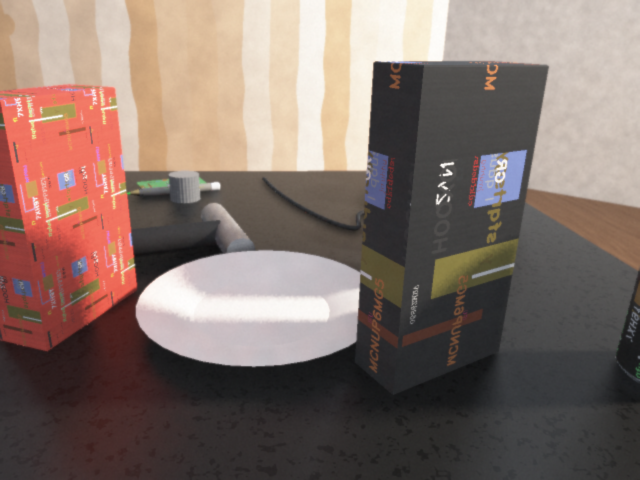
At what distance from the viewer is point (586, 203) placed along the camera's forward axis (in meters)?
3.129

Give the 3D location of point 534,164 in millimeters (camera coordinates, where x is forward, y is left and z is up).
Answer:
(3352, -1366, 481)

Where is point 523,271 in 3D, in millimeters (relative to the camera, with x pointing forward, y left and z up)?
(479, -185, -29)

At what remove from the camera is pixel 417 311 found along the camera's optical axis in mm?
294

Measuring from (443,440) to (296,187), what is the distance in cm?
49.1

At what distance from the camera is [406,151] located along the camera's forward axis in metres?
0.261

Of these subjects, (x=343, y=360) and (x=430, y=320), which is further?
(x=343, y=360)

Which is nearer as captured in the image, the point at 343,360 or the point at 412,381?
the point at 412,381

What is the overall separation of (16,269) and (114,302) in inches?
3.39

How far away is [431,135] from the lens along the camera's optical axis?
0.844 feet

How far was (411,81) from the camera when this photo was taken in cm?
24.9

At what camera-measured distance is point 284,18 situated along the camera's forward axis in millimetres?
948

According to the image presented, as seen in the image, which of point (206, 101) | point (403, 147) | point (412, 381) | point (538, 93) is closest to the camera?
point (403, 147)

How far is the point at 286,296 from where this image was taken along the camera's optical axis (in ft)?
1.350

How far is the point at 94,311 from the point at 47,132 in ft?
0.430

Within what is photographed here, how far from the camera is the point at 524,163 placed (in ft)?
0.993

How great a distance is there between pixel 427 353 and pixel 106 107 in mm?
267
